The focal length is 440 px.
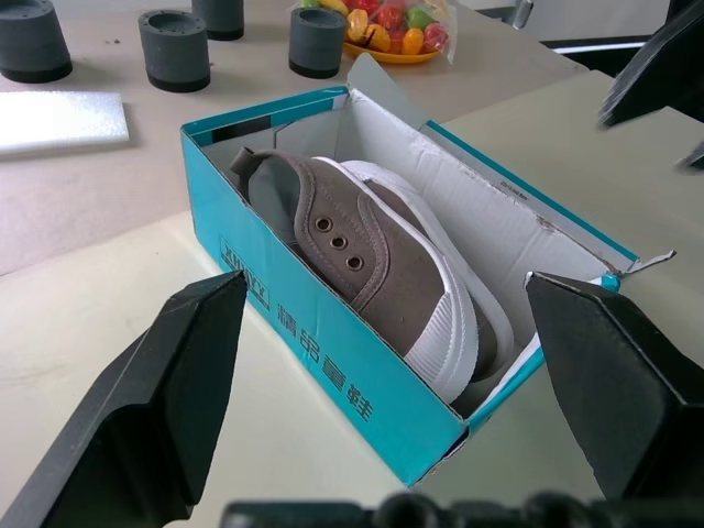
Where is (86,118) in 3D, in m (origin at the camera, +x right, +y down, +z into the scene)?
(-0.199, -0.114, 0.320)

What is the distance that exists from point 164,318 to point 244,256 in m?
0.15

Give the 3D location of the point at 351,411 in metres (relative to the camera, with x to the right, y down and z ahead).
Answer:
(0.001, 0.069, 0.205)

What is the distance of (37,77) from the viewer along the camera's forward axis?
350mm

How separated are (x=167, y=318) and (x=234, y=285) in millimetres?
21

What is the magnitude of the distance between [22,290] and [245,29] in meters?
0.40

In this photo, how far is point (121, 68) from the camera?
39.1 cm

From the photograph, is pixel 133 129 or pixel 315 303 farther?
pixel 133 129

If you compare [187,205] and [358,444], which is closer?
[358,444]

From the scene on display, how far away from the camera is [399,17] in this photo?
0.49m

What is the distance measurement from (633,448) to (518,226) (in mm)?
176

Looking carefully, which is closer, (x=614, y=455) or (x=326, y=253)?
(x=614, y=455)

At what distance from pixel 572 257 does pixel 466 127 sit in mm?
256

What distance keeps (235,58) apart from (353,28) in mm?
139

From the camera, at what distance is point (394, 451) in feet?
0.62

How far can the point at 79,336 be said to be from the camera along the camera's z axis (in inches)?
8.48

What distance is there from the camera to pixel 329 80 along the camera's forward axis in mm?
445

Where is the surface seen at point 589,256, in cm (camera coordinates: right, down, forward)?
(11.7, -0.6, 20.8)

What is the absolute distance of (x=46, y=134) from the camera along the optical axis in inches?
11.70

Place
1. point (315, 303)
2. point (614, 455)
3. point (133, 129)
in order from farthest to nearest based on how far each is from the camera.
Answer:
1. point (133, 129)
2. point (315, 303)
3. point (614, 455)

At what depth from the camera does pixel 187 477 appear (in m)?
0.07

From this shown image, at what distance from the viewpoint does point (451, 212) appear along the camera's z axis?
0.834 ft

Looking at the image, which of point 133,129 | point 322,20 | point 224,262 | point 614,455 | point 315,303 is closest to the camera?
point 614,455
